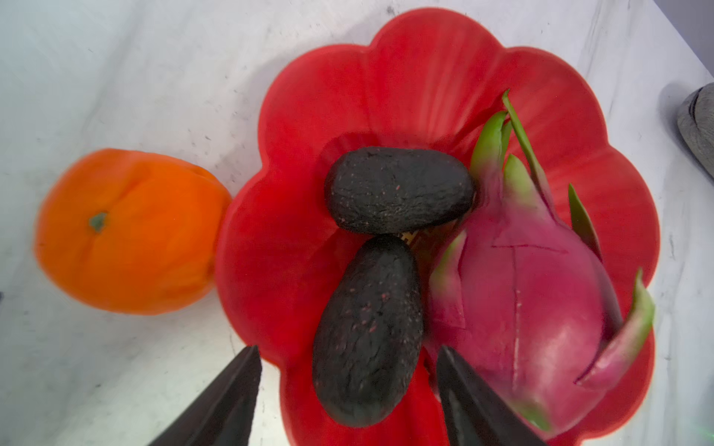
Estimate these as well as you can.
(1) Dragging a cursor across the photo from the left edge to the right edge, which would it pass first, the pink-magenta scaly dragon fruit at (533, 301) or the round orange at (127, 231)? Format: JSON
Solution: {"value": "the round orange"}
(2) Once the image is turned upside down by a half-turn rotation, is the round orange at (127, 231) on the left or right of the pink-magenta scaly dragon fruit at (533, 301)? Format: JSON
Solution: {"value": "right"}
